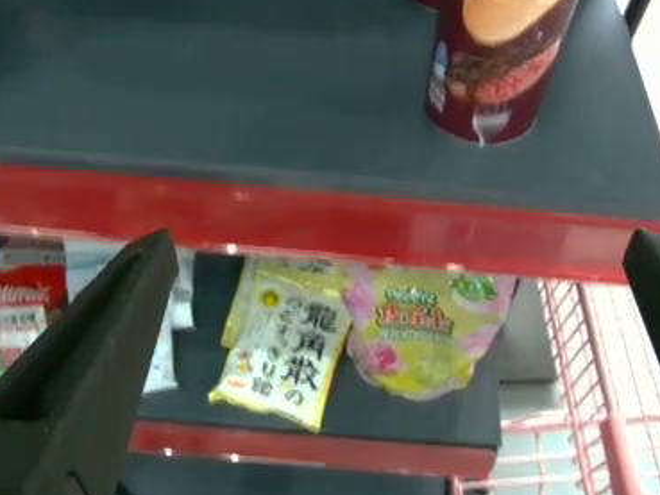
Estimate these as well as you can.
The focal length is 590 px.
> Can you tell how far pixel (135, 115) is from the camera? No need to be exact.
0.35 meters.
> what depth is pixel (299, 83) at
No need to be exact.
Maybe 0.37 meters.
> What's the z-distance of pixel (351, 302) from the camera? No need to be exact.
Close to 0.61 meters.
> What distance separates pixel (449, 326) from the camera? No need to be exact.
I'd estimate 0.59 meters.
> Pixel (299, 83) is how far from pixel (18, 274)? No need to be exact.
0.54 meters or so.
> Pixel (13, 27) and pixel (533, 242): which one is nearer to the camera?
pixel (533, 242)
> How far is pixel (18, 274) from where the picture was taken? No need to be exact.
It's 0.74 meters away.
